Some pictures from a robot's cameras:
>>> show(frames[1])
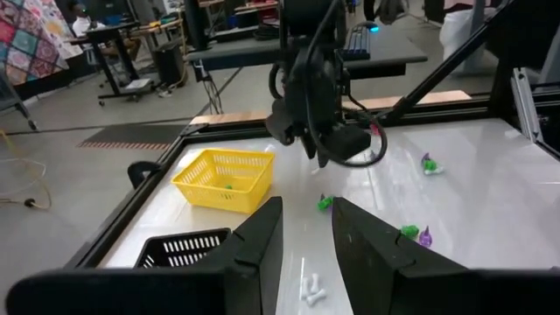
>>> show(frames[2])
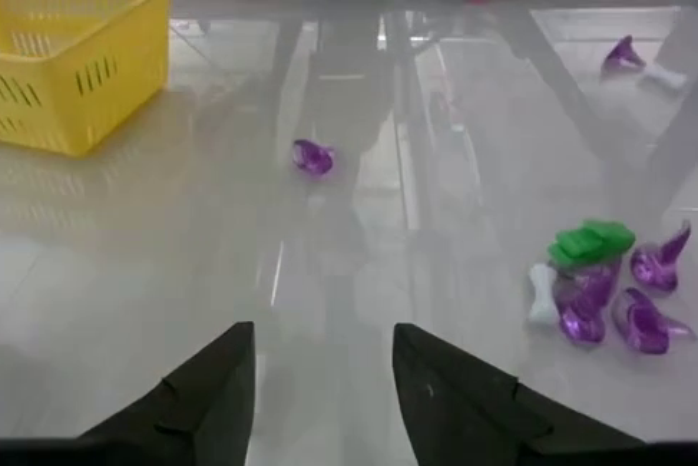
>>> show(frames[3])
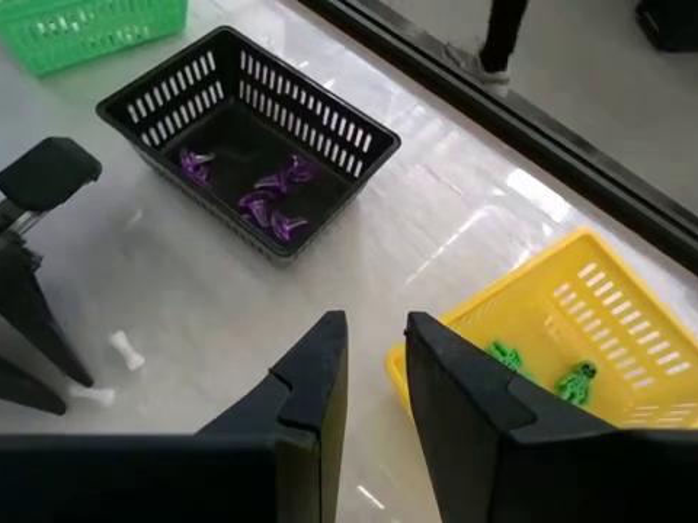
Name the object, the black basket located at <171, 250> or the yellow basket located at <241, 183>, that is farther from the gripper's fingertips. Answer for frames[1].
The yellow basket
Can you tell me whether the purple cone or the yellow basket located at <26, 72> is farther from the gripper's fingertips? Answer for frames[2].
The yellow basket
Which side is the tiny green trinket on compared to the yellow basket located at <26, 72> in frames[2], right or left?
Right
